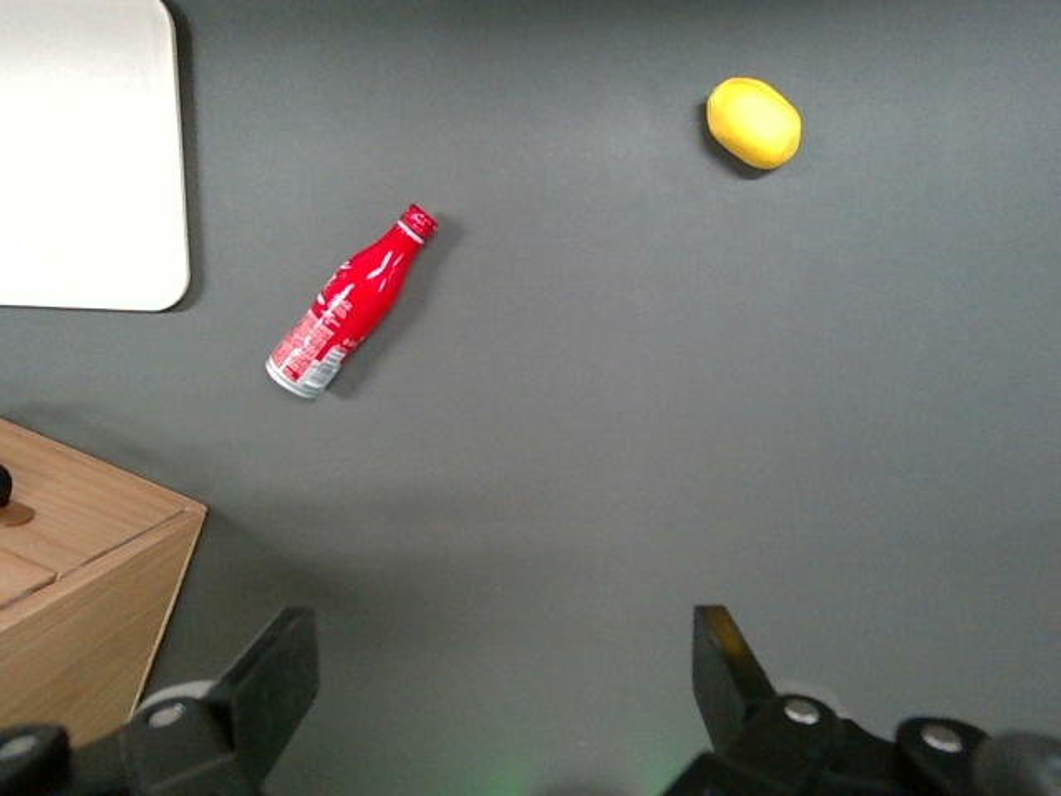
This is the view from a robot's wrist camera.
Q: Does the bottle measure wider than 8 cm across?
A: No.
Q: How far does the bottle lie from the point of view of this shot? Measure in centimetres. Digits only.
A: 52.1
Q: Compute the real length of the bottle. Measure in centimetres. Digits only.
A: 18.8
